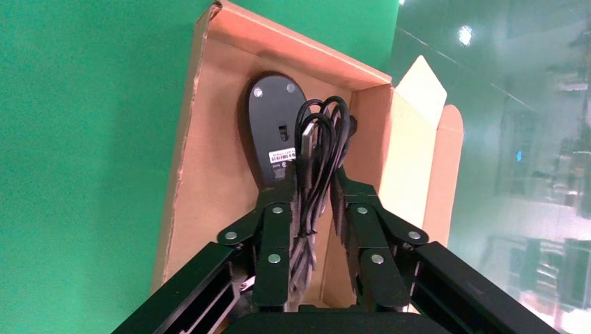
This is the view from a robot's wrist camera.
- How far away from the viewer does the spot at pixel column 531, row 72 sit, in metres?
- The spot at pixel column 531, row 72 sits about 0.578 metres away.
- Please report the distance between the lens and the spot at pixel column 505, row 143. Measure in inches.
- 21.0 inches or so.
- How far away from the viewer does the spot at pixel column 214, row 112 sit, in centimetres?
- The spot at pixel column 214, row 112 sits about 23.6 centimetres away.
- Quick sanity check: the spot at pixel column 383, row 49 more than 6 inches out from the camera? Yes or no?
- Yes.
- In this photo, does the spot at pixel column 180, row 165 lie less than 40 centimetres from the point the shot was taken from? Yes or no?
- Yes.
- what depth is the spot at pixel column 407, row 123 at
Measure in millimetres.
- Roughly 359 millimetres from the viewpoint.
